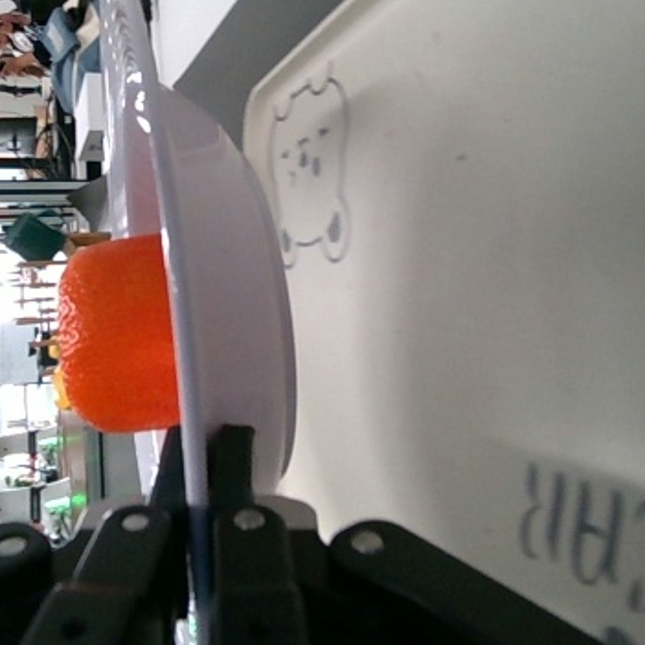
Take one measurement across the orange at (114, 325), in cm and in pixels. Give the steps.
Real size ≈ 5.4 cm
Endpoints: (107, 241), (123, 431)
Size in pixels = √((123 - 107)² + (431 - 241)²) = 191 px
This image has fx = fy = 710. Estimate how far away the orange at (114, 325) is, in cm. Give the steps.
Depth = focal length · real size / size in pixels = 710 · 5.4 / 191 = 20.1 cm
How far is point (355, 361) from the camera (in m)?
0.328
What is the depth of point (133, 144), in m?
0.286
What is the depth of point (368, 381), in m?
0.316
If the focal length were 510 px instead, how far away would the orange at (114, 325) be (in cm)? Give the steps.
Depth = focal length · real size / size in pixels = 510 · 5.4 / 191 = 14.4 cm
